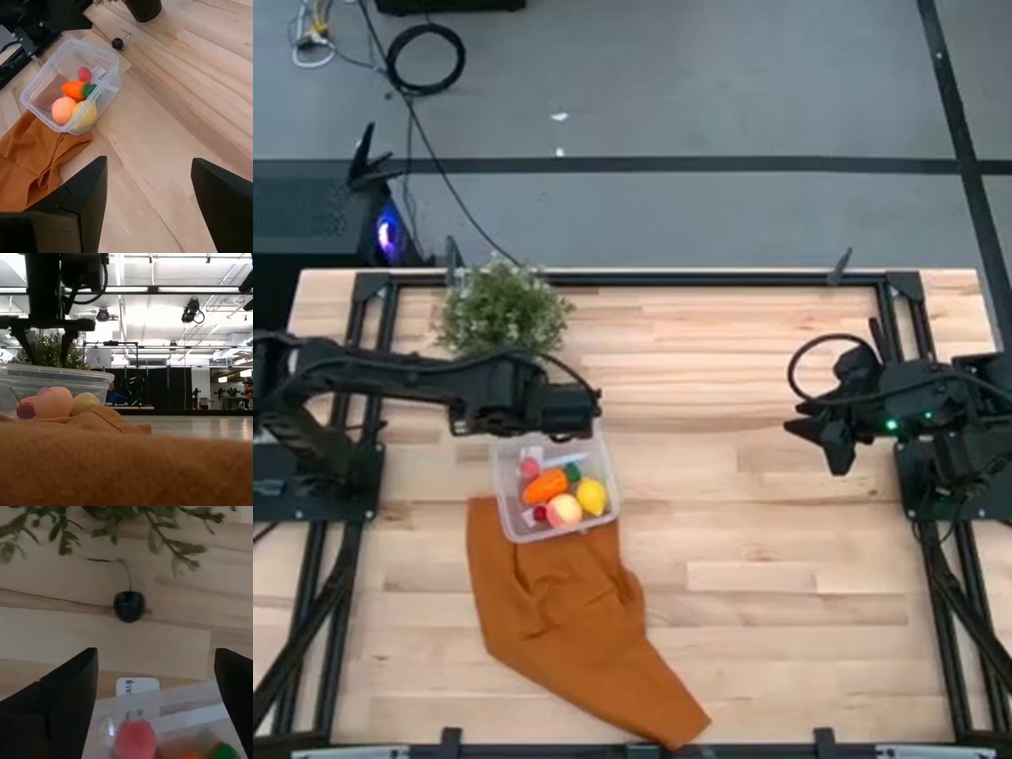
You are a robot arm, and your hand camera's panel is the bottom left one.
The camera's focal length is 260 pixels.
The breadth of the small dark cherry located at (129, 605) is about 2.5 cm.
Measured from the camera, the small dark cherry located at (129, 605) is 20.2 cm away.
